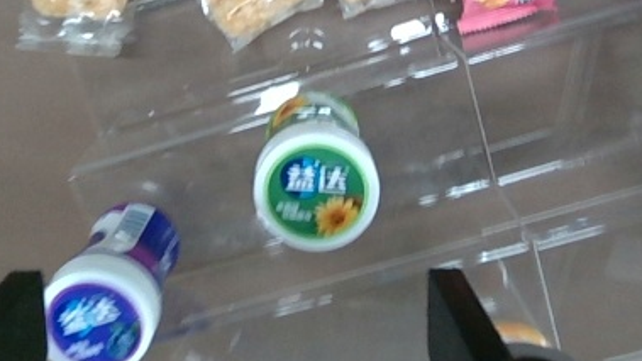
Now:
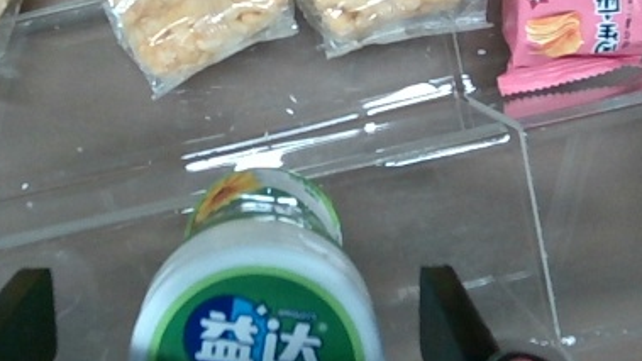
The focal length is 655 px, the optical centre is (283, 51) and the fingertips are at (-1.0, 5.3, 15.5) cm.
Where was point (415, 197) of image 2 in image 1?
[404, 104]
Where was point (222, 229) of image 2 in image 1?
[297, 128]
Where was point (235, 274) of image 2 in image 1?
[302, 148]
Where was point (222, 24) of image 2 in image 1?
[274, 2]
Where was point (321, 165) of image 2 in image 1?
[344, 87]
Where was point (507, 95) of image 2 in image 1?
[463, 33]
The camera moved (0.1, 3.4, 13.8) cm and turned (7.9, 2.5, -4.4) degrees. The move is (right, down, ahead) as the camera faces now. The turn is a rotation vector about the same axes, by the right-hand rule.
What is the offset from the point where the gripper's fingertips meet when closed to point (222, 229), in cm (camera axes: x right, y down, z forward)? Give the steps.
Same point in image 1: (297, 128)
Lens distortion: small, but the point shifts too little to triangulate reliably
Estimated depth: about 14.6 cm
Right of the camera = (x - centre x) * depth / focal length = (222 - 283) * 14.6 / 655 = -1.4 cm
Down from the camera = (y - centre y) * depth / focal length = (229 - 51) * 14.6 / 655 = 4.0 cm
From the fingertips = (right, down, depth) - fingertips = (-1.4, 4.0, 14.6) - (-1.0, 5.3, 15.5) = (-0.4, -1.3, -0.9) cm
Is that point where the fingertips would close? maybe
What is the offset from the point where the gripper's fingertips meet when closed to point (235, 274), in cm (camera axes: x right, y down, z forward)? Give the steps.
Same point in image 1: (302, 148)
Lens distortion: small
With the camera's turn undone = (302, 148) rotated by (-7.9, -2.5, 4.4) degrees = (262, 243)
Parallax in y = 243 - 274 = -31 px
Pixels from centre = 243 - 51 = 192 px
Depth = (focal length * move down - pixels from centre * move ahead) / parallax = (655 * 3.4 - 192 * 13.8) / (-31) = (2227 - 2649.6) / (-31) = -422.6 / (-31) = 13.6 cm
Right of the camera = (x - centre x) * depth / focal length = (235 - 283) * 13.6 / 655 = -1.0 cm
Down from the camera = (y - centre y) * depth / focal length = (274 - 51) * 13.6 / 655 = 4.6 cm
From the fingertips = (right, down, depth) - fingertips = (-1.0, 4.6, 13.6) - (-1.0, 5.3, 15.5) = (0.0, -0.7, -1.9) cm
Is that point where the fingertips would close? yes
